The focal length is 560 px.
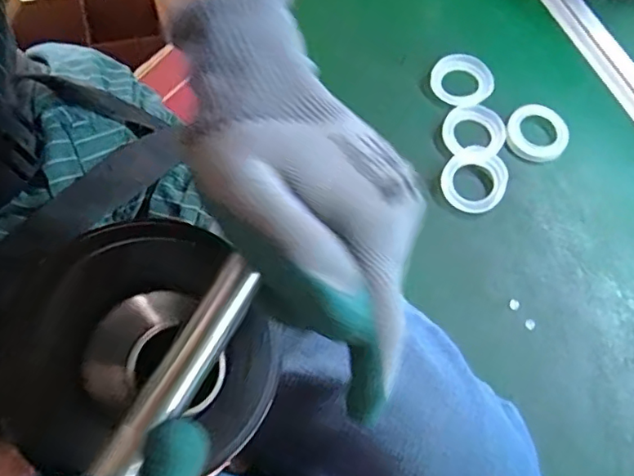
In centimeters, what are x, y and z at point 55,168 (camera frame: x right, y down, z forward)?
(-15.9, -4.2, 35.4)

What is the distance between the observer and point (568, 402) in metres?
0.442

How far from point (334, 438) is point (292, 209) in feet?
0.597

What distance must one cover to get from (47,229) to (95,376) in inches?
5.58

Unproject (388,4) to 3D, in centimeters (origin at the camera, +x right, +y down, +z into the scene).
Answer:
(8.2, -26.8, 64.1)

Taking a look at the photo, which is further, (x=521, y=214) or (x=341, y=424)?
(x=521, y=214)

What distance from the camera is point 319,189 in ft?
0.630

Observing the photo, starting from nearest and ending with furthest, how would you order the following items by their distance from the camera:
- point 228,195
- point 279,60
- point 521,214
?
point 228,195, point 279,60, point 521,214

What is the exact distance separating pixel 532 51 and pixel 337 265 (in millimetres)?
505

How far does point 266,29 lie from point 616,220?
413mm

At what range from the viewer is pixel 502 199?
502mm

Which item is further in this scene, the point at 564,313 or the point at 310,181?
the point at 564,313

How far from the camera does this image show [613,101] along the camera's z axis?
56.8cm

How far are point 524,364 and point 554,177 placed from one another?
0.594 feet

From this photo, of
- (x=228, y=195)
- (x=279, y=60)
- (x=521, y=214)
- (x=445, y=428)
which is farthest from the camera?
(x=521, y=214)

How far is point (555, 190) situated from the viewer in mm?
511

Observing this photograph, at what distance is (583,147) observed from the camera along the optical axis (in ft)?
1.762

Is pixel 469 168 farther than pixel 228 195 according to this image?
Yes

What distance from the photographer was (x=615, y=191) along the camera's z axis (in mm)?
518

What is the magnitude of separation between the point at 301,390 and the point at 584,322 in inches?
10.64

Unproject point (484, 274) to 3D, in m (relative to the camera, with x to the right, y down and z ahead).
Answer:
(0.145, 0.031, 0.475)

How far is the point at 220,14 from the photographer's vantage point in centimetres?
21.4

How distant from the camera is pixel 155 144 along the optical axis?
1.359ft
